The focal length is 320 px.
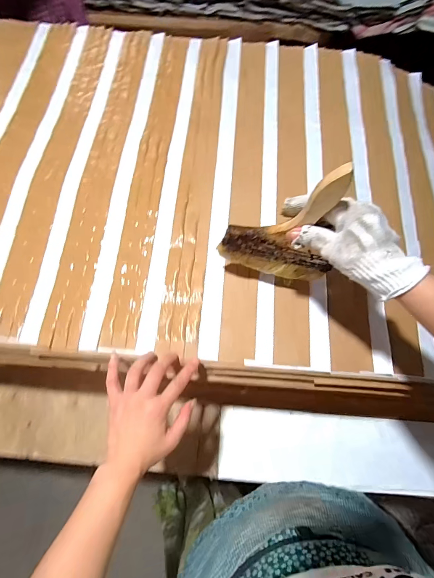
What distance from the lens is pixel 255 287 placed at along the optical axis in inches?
19.89

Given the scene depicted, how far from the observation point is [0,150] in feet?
1.859

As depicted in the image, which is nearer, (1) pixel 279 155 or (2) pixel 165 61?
(1) pixel 279 155

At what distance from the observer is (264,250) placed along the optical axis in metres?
0.436

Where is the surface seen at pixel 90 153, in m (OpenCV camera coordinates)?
(-0.230, -0.246, 0.579)

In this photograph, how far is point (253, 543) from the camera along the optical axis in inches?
15.44

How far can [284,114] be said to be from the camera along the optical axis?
0.629 m

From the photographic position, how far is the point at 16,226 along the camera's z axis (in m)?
0.526

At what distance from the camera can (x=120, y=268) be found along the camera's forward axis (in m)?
0.512

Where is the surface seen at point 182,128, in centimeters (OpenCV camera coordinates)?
(-6.5, -30.6, 60.8)

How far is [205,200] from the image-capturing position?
1.805 ft

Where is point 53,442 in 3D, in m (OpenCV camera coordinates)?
(-0.330, 0.312, 0.644)

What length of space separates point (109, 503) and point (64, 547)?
0.167ft

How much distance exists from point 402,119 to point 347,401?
0.608 metres

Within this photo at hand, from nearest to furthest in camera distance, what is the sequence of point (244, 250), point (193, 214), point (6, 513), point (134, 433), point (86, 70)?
point (134, 433)
point (244, 250)
point (193, 214)
point (86, 70)
point (6, 513)

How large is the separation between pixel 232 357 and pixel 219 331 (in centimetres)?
4.2

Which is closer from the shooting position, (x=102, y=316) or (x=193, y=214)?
(x=102, y=316)

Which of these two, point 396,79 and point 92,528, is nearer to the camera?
point 92,528

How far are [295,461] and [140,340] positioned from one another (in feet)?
1.528

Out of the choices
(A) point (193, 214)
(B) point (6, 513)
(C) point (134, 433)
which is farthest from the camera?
(B) point (6, 513)

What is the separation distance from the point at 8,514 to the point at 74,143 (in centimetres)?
132.5

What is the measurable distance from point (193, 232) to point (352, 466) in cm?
55.8

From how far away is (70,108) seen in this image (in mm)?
625
